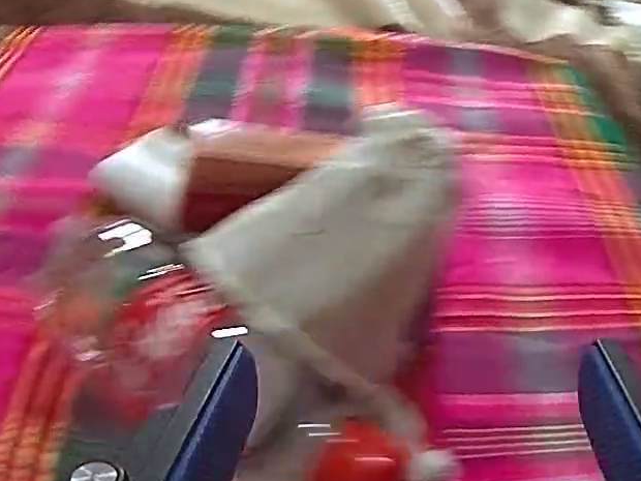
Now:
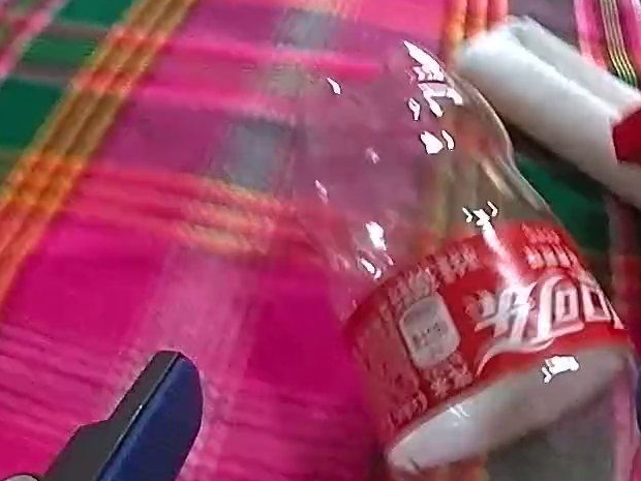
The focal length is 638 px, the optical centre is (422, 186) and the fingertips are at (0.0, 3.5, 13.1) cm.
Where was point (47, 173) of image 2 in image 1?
out of view
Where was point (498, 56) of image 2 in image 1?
[119, 165]
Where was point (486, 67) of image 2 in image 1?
[108, 176]
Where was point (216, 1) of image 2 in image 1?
out of view
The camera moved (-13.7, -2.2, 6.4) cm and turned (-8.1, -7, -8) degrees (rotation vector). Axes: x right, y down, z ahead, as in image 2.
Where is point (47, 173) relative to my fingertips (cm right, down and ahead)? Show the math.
In image 1: out of view, so can't triangulate
Depth ≈ 19.2 cm
Right of the camera ≈ -12.9 cm
Down from the camera ≈ -0.5 cm
From the fingertips = (right, down, depth) - fingertips = (-12.9, -0.5, 19.2) - (0.0, 3.5, 13.1) = (-12.9, -4.0, 6.1) cm
Between the fingers? no
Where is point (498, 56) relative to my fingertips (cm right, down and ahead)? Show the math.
In image 1: (119, 165)
Lens distortion: too large to triangulate
Depth ≈ 24.0 cm
Right of the camera = (x - centre x) * depth / focal length = (498 - 422) * 24.0 / 638 = 2.9 cm
Down from the camera = (y - centre y) * depth / focal length = (56 - 186) * 24.0 / 638 = -4.9 cm
From the fingertips = (right, down, depth) - fingertips = (2.9, -4.9, 24.0) - (0.0, 3.5, 13.1) = (2.9, -8.4, 10.9) cm
Between the fingers? no
